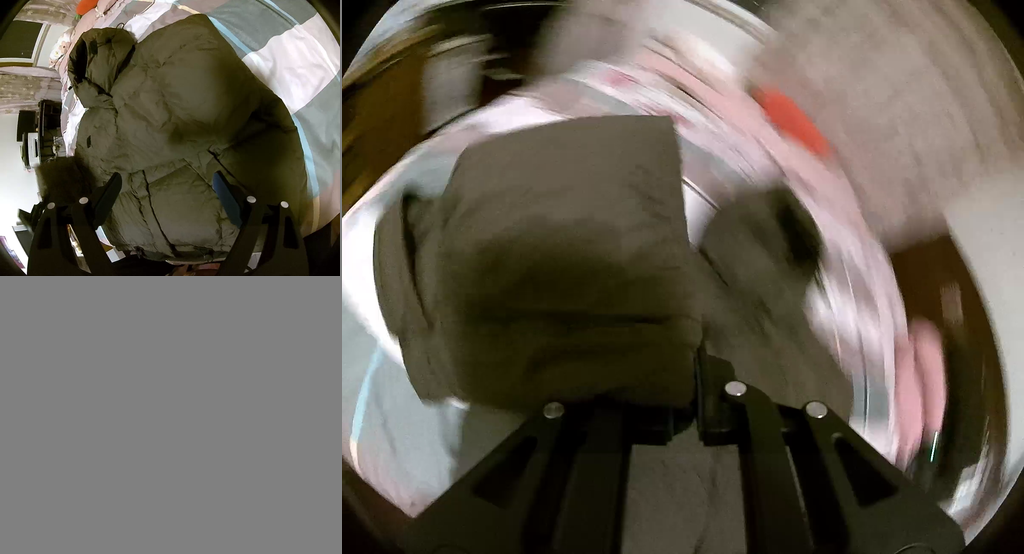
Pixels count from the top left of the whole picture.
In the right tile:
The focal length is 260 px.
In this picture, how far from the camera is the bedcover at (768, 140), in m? 0.955m.
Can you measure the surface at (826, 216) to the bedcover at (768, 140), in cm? 39.5cm.
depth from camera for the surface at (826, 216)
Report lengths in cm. 93.8cm.
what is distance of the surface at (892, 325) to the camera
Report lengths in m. 0.873m.
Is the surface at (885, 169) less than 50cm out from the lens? No.
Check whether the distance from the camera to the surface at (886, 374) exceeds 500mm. Yes.
